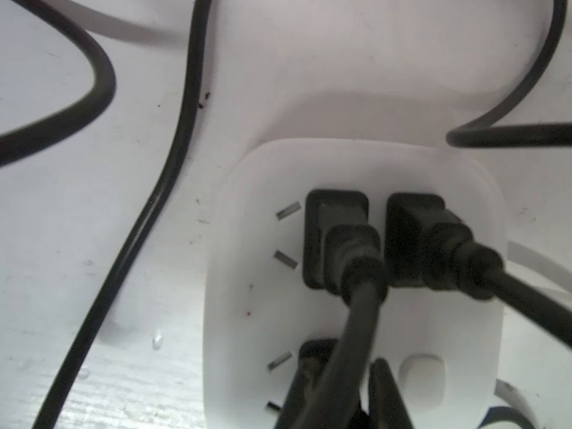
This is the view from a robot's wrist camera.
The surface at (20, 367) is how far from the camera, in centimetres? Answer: 13.8 centimetres
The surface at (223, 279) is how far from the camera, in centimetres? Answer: 10.8 centimetres
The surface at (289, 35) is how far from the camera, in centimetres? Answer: 12.7 centimetres
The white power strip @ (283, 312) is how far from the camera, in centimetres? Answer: 10.9 centimetres
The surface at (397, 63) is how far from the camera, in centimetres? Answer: 13.0 centimetres
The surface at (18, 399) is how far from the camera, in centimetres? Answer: 13.9 centimetres
